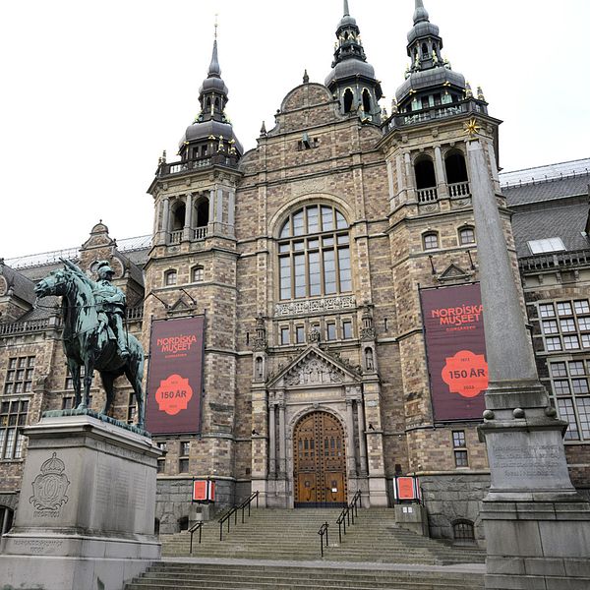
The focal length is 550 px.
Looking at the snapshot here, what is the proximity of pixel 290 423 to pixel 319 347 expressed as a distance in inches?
136

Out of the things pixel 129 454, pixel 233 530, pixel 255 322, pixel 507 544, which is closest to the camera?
pixel 507 544

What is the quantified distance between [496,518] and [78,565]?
7.17 m

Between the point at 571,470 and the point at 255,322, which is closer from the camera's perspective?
the point at 571,470

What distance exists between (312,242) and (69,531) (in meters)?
19.5

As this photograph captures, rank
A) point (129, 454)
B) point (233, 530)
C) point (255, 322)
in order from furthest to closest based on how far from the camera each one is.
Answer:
point (255, 322), point (233, 530), point (129, 454)

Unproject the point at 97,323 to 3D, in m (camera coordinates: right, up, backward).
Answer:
(-4.20, -0.60, -11.66)

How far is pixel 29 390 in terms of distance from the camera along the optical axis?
28.9 m

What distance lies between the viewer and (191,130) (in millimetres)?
32344

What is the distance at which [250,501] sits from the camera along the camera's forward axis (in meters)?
21.6

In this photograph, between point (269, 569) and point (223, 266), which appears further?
point (223, 266)

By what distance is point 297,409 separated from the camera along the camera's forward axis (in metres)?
23.5

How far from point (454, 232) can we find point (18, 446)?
23.8 meters

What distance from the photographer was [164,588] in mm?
11109

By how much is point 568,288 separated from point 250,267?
1429 cm

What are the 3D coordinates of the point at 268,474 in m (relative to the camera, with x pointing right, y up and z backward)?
(-1.07, -7.40, -22.56)

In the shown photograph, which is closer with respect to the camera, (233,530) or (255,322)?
(233,530)

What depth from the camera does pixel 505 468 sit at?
992 centimetres

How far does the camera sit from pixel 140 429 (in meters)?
12.6

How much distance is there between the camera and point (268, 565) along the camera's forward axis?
1265cm

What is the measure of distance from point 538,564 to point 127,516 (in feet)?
25.5

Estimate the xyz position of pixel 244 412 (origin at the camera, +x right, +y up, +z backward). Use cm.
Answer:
(-224, -520, -2420)

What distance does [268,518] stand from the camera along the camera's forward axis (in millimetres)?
20141
